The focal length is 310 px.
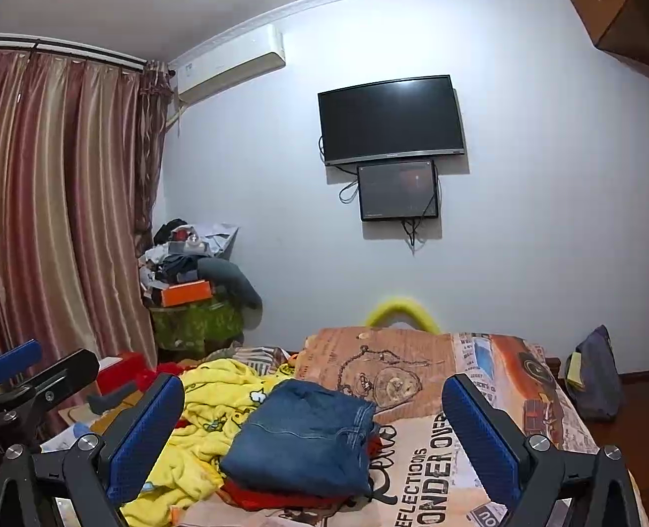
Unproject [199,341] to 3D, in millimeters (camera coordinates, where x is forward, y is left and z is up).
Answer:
(1518, 676, -417)

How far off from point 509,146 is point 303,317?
1.505 meters

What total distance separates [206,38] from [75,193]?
4.747 feet

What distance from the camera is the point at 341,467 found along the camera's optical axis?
0.360 m

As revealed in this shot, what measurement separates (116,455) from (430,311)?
5.266 feet

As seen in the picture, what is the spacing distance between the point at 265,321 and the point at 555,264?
1.740 m

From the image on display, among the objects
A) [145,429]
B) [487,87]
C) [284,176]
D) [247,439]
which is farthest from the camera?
[284,176]

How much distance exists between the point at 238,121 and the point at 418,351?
1.727 m

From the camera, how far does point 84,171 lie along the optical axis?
133.7 cm

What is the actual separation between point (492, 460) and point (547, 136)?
1.714 meters

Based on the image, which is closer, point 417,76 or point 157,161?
point 417,76

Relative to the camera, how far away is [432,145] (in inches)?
53.08

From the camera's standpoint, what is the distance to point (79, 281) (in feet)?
4.272

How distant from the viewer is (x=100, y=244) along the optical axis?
1434mm

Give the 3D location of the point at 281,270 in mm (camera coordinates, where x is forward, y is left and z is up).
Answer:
(1809, 258, -40)

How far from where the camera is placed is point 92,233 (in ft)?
4.555

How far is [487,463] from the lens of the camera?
75 millimetres

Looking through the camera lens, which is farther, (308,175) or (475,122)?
(308,175)

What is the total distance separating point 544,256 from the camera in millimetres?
1266

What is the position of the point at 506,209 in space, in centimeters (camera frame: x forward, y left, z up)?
(131.6, -90.7, 28.5)

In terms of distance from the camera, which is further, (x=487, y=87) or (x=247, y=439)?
(x=487, y=87)

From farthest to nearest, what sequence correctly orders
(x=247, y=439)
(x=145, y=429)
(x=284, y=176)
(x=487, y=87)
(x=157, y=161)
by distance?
1. (x=157, y=161)
2. (x=284, y=176)
3. (x=487, y=87)
4. (x=247, y=439)
5. (x=145, y=429)

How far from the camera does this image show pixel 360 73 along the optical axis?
1470mm
